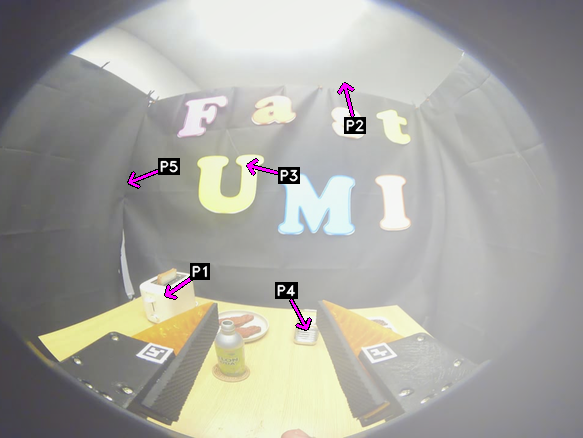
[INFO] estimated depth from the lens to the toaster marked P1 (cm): 49
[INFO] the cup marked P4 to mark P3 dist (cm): 80
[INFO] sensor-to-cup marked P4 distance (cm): 49
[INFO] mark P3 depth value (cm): 89
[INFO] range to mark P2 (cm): 125
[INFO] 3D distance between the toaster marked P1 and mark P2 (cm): 194
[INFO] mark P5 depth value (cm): 93
